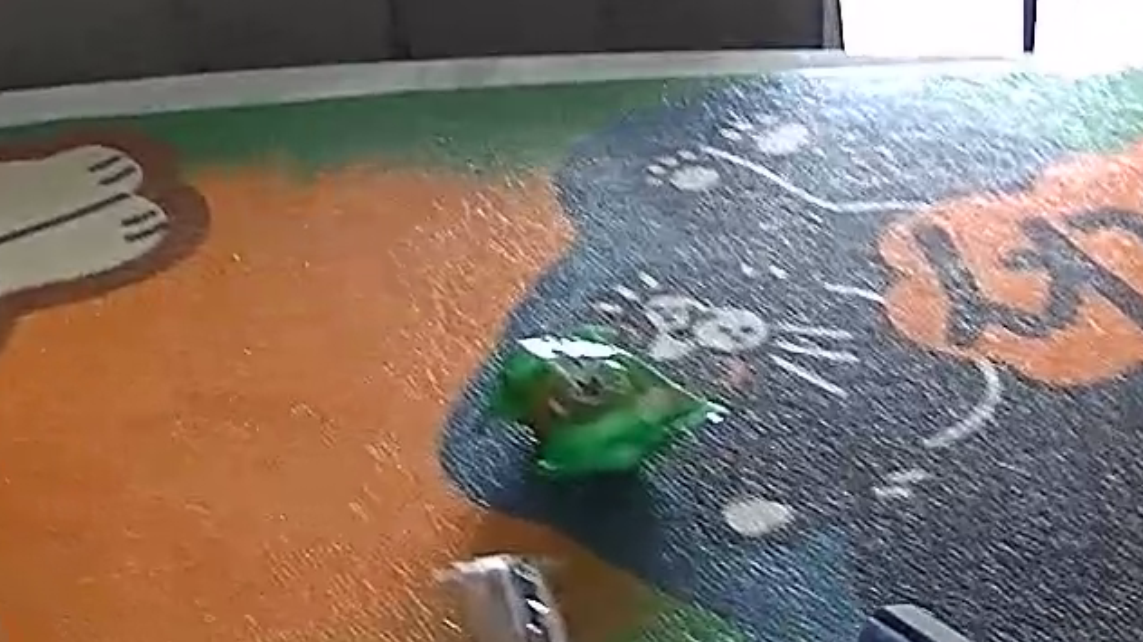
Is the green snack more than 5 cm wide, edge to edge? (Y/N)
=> N
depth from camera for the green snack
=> 33.5 cm
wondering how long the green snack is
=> 5.8 cm
